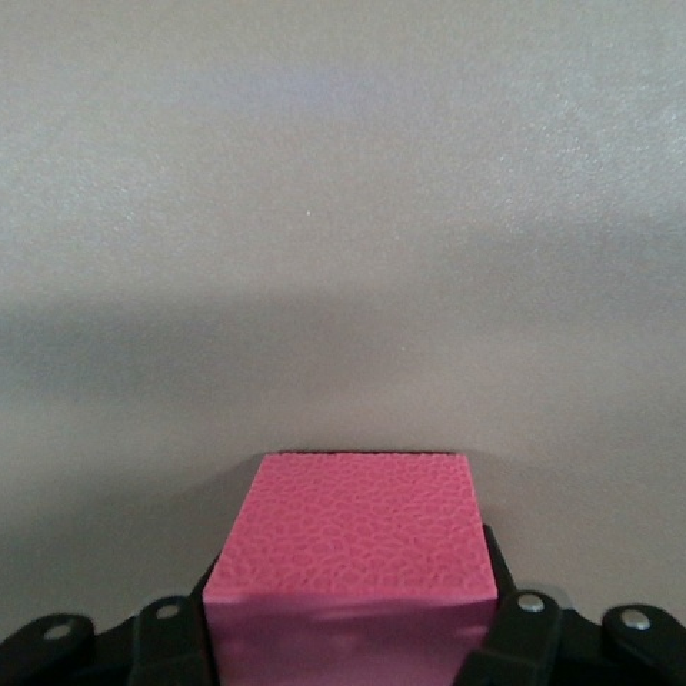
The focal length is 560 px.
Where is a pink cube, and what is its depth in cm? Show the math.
Position in the image: (350, 579)
Edge pixels: (215, 569), (490, 569)
Span in pixels = 490 − 215 = 275 px
Actual span ≈ 5.9 cm
Depth = focal length × actual span ÷ span in pixels = 560 × 5.9 ÷ 275 = 12.0 cm
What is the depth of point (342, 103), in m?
0.153
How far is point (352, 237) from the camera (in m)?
0.160
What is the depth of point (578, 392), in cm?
16.9
